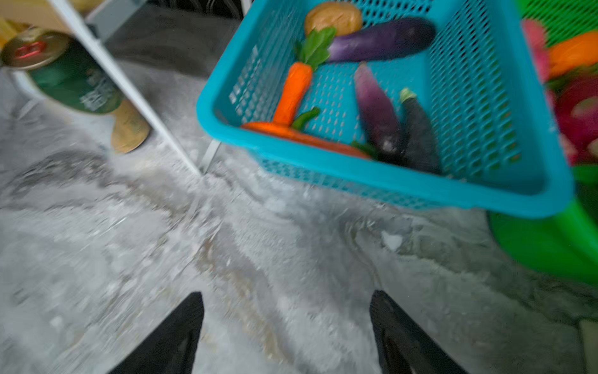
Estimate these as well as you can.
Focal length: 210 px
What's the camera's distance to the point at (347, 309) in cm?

20.5

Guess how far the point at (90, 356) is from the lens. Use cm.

17.7

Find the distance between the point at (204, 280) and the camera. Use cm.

20.8

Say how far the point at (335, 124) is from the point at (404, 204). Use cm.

12.8

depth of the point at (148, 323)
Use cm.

19.0

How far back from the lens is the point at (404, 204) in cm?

22.3

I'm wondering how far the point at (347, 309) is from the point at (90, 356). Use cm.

23.0

